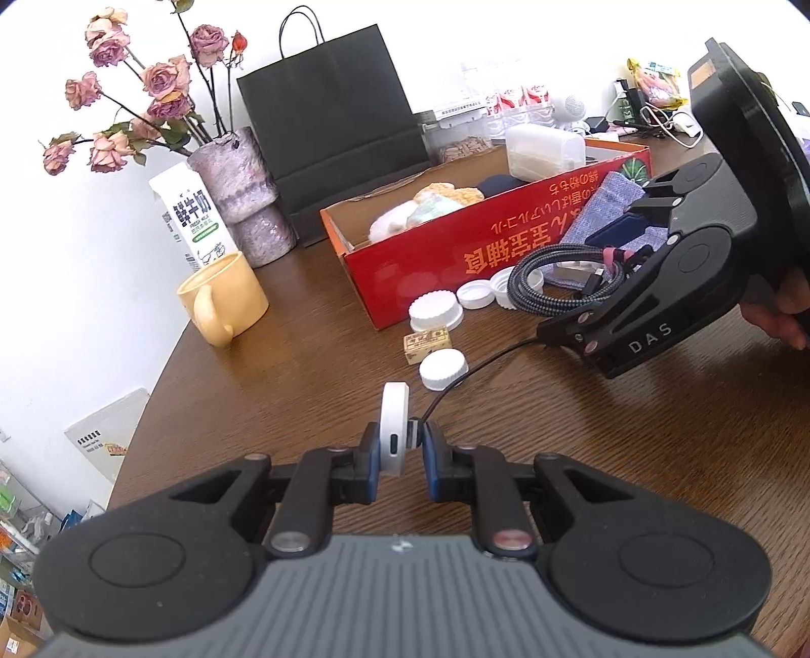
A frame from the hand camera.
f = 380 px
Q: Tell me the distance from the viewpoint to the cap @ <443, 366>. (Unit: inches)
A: It's roughly 9.1 in from the lens.
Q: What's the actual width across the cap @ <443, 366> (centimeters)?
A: It measures about 3.1 cm.
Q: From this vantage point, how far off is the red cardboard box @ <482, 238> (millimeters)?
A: It's roughly 290 mm from the lens.
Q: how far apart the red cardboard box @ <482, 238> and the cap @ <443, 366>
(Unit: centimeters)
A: Around 12.0 cm.
